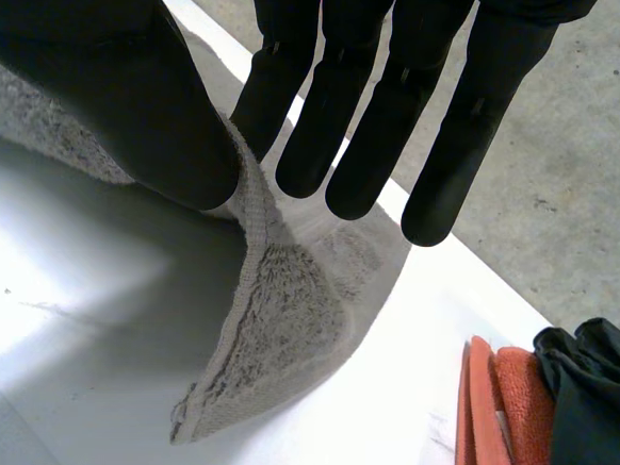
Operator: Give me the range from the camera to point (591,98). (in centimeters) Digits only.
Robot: 49.7
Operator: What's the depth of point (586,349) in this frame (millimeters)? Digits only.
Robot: 316
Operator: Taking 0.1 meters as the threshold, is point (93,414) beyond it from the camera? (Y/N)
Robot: Y.
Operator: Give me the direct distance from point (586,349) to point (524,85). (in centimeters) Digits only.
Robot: 34.1
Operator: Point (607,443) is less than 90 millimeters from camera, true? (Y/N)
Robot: N.
